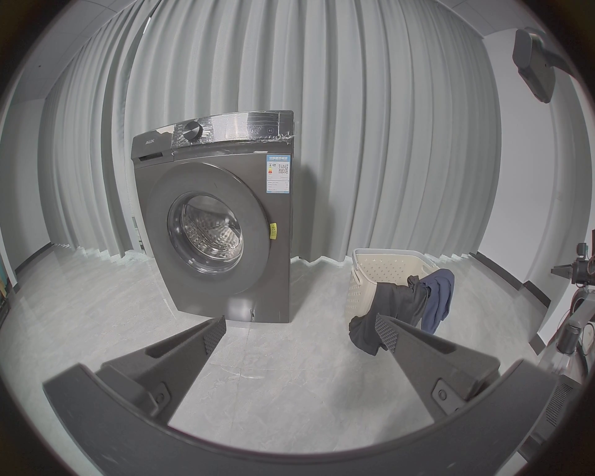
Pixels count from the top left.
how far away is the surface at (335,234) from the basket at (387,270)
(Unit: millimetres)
501

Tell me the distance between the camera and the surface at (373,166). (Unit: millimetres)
961

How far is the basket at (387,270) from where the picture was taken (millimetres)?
737

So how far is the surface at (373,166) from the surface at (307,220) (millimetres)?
581

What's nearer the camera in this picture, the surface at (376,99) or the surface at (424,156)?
surface at (376,99)

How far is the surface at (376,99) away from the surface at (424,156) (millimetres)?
534

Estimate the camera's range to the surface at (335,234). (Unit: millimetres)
1168

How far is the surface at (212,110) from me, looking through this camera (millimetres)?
763

